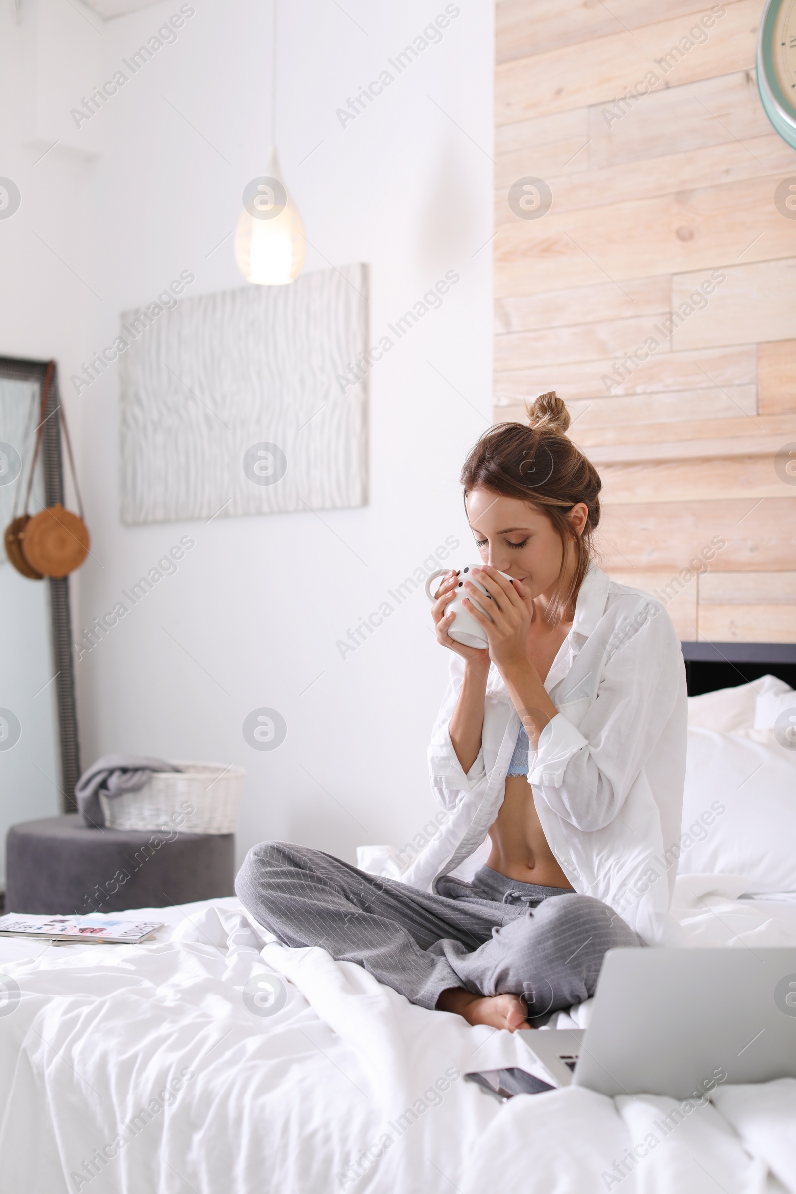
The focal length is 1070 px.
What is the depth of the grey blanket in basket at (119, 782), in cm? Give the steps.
Edges: (85, 824), (166, 761)
Physical size ≈ 28.7 cm
Apparent size = sqrt((166 - 85)^2 + (824 - 761)^2) = 103 px
Distance from the camera = focal length * physical size / apparent size = 1070 * 28.7 / 103 = 298.1 cm
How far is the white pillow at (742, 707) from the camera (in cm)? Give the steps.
Edges: (687, 721), (790, 692)
Physical size ≈ 22.7 cm
Apparent size = sqrt((790 - 687)^2 + (721 - 692)^2) = 107 px
Distance from the camera = focal length * physical size / apparent size = 1070 * 22.7 / 107 = 227.0 cm
